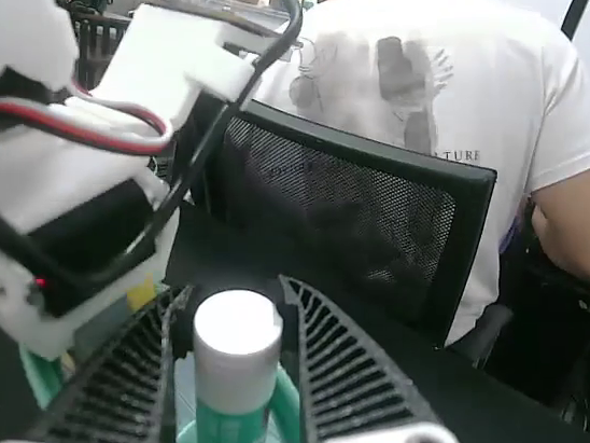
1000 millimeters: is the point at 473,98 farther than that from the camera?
no
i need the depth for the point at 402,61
532 millimeters
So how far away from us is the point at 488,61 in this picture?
505 millimeters
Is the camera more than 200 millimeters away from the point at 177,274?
yes
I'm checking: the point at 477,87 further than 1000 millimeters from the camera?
no
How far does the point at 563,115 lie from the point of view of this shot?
513 millimeters
